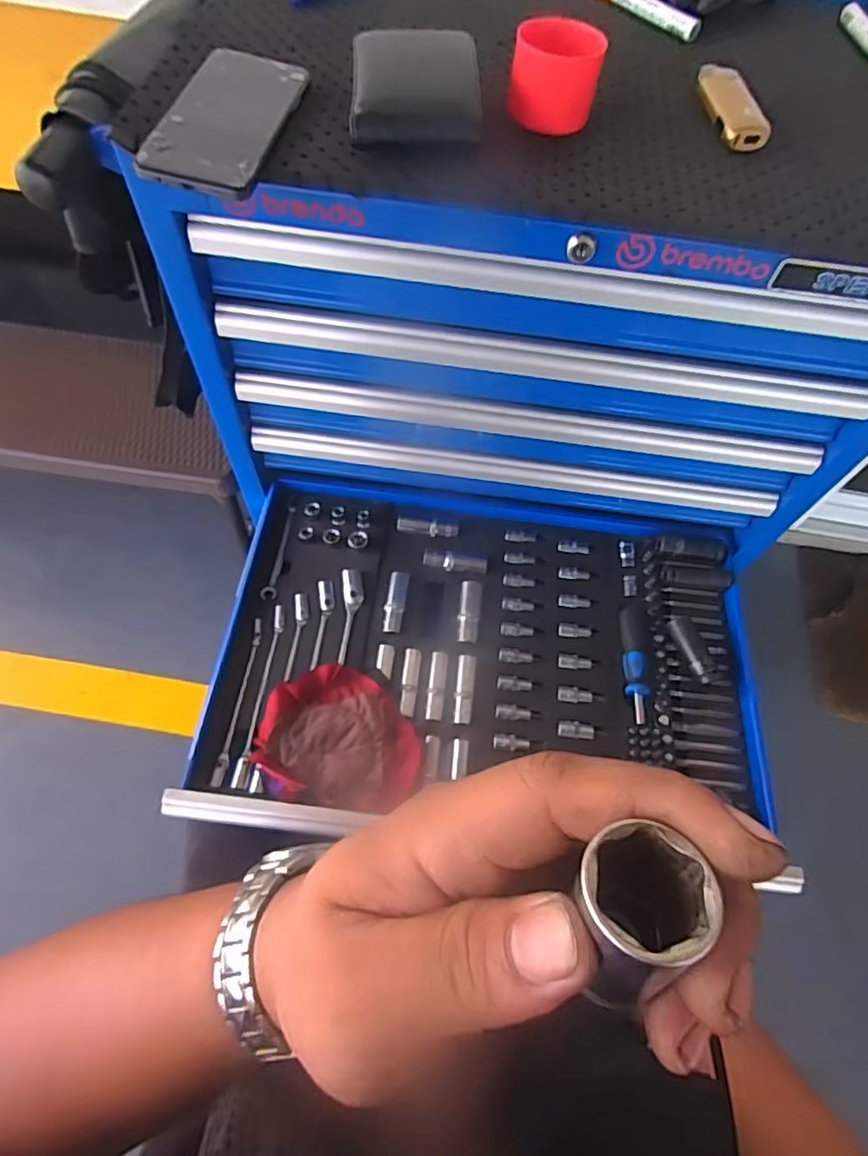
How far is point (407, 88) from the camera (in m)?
0.397
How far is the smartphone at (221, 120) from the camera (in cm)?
40.7
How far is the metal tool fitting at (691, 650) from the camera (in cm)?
66.4
